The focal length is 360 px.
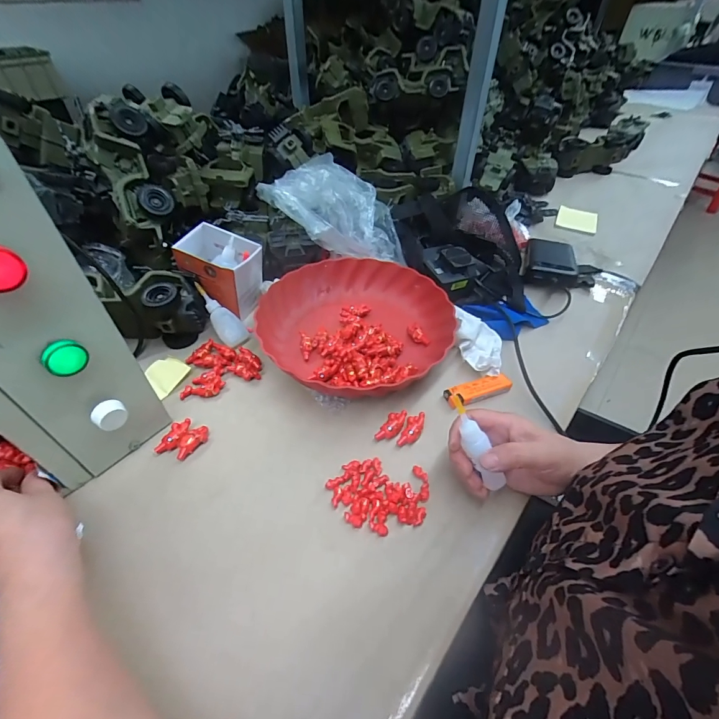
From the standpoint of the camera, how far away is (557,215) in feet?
2.72

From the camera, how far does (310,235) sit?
1.798 ft

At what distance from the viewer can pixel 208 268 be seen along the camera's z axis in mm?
456

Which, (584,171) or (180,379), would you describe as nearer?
(180,379)

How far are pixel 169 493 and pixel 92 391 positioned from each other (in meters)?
0.12

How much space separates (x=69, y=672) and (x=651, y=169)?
1556mm

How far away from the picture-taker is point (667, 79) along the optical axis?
185.7cm

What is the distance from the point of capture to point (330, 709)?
0.815 feet

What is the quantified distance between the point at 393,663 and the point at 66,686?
8.02 inches

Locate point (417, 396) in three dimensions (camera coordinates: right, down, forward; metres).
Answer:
(0.068, 0.044, 0.433)

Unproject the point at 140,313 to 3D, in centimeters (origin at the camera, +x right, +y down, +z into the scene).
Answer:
(-27.7, -5.8, 45.1)

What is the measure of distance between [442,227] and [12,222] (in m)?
0.54

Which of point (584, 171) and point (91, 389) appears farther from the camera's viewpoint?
point (584, 171)

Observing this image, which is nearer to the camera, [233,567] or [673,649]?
[673,649]

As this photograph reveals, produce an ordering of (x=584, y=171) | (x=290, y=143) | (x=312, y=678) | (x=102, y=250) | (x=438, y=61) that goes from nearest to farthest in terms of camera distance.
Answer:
(x=312, y=678)
(x=102, y=250)
(x=290, y=143)
(x=438, y=61)
(x=584, y=171)

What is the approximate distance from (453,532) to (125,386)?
1.090 feet

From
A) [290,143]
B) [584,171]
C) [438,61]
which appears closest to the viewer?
[290,143]

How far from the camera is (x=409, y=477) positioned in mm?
360

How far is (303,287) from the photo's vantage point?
531 millimetres

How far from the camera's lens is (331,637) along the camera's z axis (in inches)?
10.91

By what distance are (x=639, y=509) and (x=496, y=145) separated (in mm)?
941

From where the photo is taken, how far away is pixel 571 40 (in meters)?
1.12

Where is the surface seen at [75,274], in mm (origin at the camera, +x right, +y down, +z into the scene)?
(-207, -62, 259)
